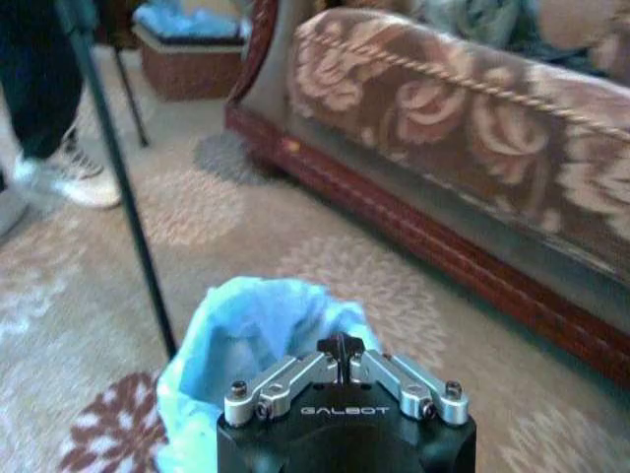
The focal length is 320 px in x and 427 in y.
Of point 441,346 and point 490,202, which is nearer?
point 490,202

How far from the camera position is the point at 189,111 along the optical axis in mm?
1407

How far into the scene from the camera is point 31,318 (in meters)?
0.610

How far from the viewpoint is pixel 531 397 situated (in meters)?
0.715

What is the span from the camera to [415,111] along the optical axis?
690 mm

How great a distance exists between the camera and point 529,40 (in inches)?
40.53

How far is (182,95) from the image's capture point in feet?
4.759

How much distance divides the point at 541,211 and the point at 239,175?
2.892 feet

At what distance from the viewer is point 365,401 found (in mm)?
133

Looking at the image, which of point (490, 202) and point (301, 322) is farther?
point (490, 202)

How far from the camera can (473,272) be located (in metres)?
0.779

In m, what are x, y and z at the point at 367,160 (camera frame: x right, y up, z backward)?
(0.135, 0.167, -0.866)

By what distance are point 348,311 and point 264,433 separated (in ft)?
0.917

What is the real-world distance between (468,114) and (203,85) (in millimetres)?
1244

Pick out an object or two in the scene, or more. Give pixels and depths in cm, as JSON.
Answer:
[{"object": "blue bag", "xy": [258, 330], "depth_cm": 37.3}]

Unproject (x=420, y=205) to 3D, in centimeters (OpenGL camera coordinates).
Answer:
(26.5, 7.2, -82.3)

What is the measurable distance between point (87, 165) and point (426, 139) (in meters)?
0.877

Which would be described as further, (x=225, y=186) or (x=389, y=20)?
(x=225, y=186)
